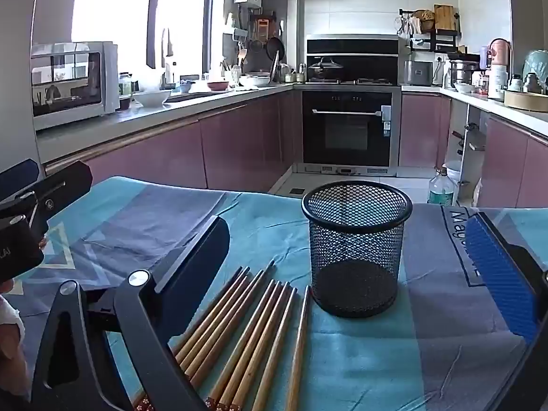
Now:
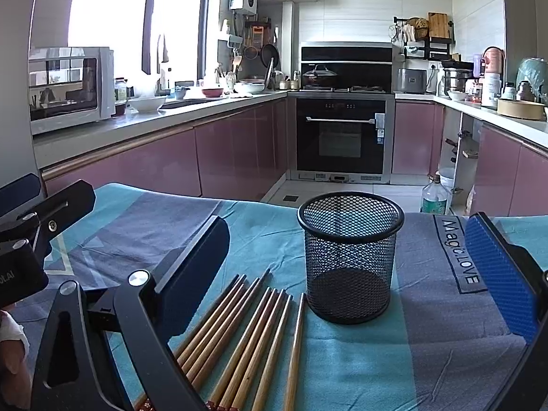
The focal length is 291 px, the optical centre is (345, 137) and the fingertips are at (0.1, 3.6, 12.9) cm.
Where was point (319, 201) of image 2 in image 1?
[325, 190]
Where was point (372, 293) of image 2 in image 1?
[379, 285]
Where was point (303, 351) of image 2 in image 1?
[307, 346]
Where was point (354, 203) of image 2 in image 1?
[360, 193]
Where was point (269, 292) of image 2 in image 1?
[273, 285]
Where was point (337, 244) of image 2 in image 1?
[343, 235]
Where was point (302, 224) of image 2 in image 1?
[307, 214]
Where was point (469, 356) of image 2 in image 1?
[478, 352]
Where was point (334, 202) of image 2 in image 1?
[340, 192]
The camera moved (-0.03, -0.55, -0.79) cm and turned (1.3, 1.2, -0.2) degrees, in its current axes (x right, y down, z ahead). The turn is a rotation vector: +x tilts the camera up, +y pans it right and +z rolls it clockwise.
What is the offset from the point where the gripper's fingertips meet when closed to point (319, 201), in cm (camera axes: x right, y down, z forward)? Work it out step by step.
In image 1: (325, 190)
Lens distortion: small
With the camera's turn undone = (325, 190) rotated by (-1.3, -1.2, 0.2) degrees = (319, 197)
Parallax in y = 197 − 201 = -4 px, too small to triangulate
Estimated depth ≈ 26.6 cm
Right of the camera = (x − centre x) × depth / focal length = (319 − 345) × 26.6 / 291 = -2.4 cm
Down from the camera = (y − centre y) × depth / focal length = (201 − 137) × 26.6 / 291 = 5.9 cm
From the fingertips = (right, down, depth) − fingertips = (-2.4, 5.9, 26.6) − (0.1, 3.6, 12.9) = (-2.5, 2.3, 13.7) cm
Between the fingers? no
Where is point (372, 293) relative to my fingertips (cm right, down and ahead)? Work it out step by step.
In image 1: (379, 285)
Lens distortion: too large to triangulate
Estimated depth ≈ 22.1 cm
Right of the camera ≈ 2.3 cm
Down from the camera ≈ 13.2 cm
From the fingertips = (right, down, depth) − fingertips = (2.3, 13.2, 22.1) − (0.1, 3.6, 12.9) = (2.2, 9.6, 9.2) cm
Between the fingers? no
